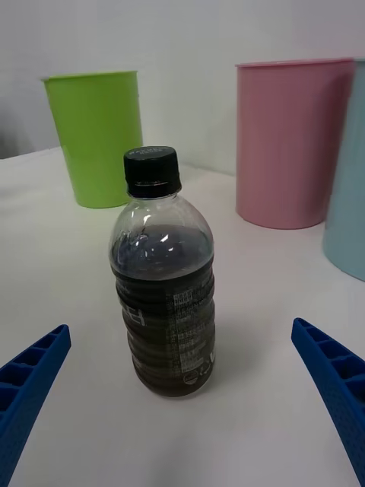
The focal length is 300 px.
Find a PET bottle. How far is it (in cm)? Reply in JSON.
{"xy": [163, 281], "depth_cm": 17.3}
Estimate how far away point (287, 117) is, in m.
0.37
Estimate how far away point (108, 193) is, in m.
0.55
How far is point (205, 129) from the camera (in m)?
0.68
